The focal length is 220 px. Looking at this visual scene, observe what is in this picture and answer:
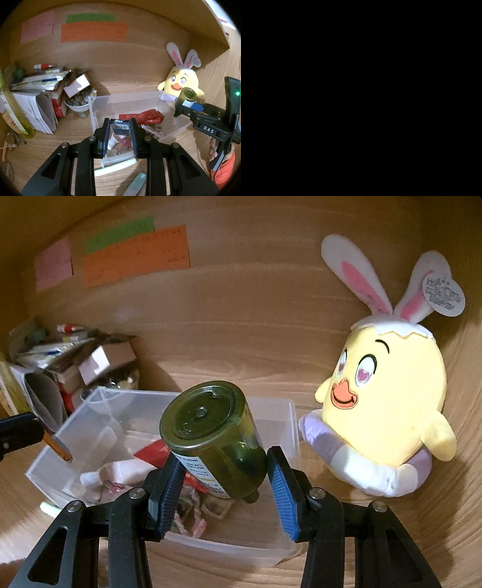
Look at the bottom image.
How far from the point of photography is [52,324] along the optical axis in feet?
1.07

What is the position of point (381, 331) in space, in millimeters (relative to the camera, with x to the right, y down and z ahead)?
(129, -56, 162)

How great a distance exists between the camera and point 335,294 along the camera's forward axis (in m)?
0.23

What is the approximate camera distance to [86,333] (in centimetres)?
29.8

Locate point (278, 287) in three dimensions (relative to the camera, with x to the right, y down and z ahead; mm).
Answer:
(48, -131, 246)

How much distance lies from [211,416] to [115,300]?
31.9 centimetres

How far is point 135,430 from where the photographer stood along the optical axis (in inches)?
11.41

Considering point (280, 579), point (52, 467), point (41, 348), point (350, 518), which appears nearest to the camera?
point (350, 518)

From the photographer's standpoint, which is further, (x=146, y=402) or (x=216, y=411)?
(x=146, y=402)

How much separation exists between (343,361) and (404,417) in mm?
89

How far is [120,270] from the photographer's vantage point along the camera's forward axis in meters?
0.26

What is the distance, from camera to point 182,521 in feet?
0.58

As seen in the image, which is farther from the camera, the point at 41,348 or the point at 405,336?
the point at 41,348

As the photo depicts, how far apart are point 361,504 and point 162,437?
228 mm

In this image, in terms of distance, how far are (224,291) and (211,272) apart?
3.1 cm

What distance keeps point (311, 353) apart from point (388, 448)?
17.4cm

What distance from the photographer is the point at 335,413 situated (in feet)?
0.64

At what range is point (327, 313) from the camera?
251mm

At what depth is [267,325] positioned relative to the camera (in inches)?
10.92

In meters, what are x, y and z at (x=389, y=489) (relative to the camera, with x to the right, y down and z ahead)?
(0.124, 0.078, 0.133)

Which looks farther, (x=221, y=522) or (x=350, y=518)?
(x=221, y=522)

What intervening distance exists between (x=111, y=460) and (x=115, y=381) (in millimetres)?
124

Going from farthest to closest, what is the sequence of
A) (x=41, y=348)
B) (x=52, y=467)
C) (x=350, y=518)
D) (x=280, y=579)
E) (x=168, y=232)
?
(x=41, y=348)
(x=168, y=232)
(x=52, y=467)
(x=280, y=579)
(x=350, y=518)
